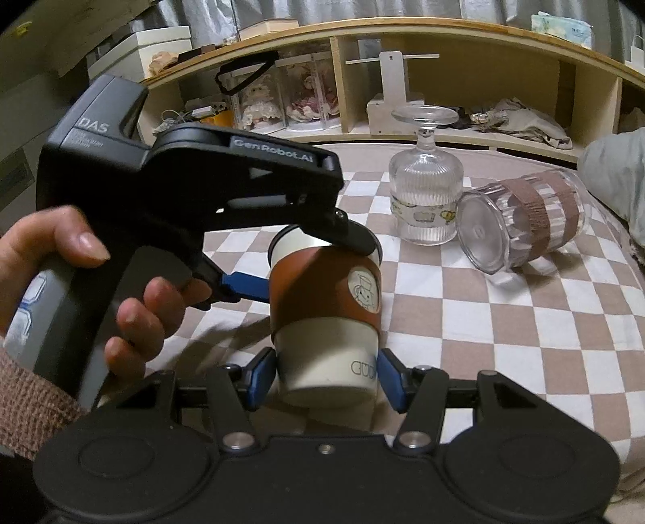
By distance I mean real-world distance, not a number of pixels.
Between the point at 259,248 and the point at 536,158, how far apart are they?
0.704 m

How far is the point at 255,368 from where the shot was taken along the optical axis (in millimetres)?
112

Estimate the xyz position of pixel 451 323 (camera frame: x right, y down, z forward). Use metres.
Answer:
(0.093, 0.033, 0.213)

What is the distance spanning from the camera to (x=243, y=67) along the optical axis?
2.143ft

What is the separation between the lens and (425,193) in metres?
0.250

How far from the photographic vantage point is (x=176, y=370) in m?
0.215

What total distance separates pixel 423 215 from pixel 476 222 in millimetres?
51

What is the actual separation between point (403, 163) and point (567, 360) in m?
0.221

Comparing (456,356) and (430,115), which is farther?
(430,115)

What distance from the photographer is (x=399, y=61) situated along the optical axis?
0.501 m

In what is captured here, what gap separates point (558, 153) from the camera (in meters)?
0.518

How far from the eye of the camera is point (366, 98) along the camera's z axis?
74.3 centimetres

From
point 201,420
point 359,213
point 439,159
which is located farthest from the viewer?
point 359,213

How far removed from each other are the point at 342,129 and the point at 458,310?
596 mm

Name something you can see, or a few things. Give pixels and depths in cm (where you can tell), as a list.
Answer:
- cup (325,319): 13.4 cm
- ribbed stemmed glass (425,194)
- grey pillow (613,169)
- wooden shelf (444,53): 62.7 cm
- clear tumbler (524,226)

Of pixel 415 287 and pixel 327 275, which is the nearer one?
pixel 327 275

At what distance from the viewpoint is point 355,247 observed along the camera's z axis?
149 millimetres

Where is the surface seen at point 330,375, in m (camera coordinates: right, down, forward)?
(0.001, 0.041, 0.123)
